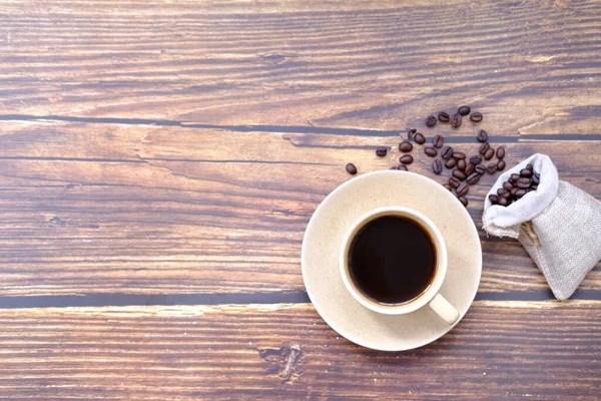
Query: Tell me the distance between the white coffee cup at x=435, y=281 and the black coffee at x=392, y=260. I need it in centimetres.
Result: 4.2 cm
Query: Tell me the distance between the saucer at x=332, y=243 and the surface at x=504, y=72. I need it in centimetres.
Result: 21.7 cm
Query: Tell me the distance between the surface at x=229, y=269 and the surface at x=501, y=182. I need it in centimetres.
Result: 24.5 cm
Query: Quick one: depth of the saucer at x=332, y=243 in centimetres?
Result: 68.5 cm
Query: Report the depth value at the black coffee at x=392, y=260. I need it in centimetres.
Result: 68.6 cm
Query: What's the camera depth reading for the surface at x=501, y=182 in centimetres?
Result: 70.9 cm
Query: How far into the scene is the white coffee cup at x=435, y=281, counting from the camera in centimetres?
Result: 66.3 cm
